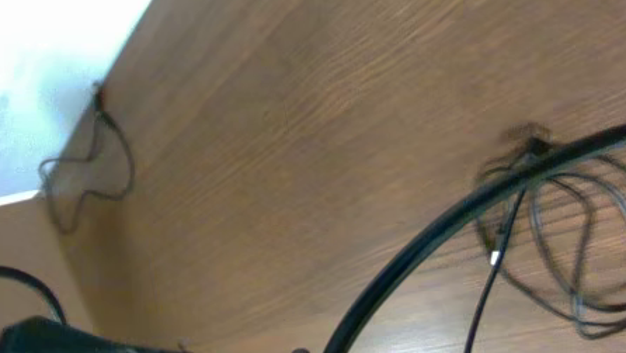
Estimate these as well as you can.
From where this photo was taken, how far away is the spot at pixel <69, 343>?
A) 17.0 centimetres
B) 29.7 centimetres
A
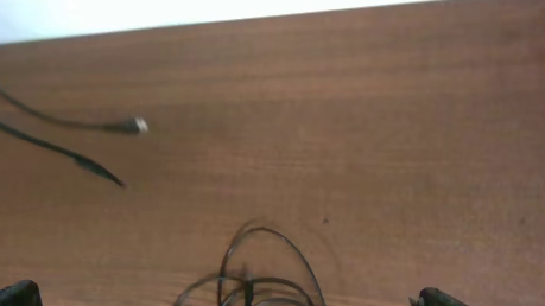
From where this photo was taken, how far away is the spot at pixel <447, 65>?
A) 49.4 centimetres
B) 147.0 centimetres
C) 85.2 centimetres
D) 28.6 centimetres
A
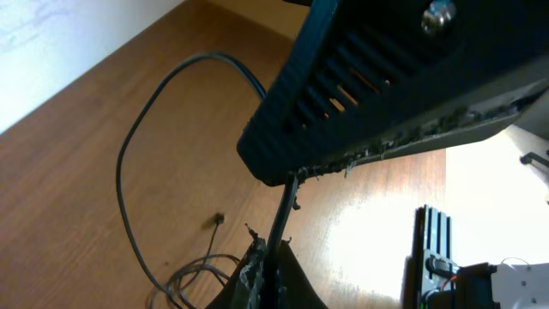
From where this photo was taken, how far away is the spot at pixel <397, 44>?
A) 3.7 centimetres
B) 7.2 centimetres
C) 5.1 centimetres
B
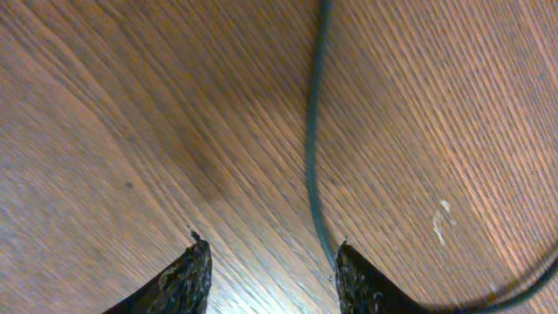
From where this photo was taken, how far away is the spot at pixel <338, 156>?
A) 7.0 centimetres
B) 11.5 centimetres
B
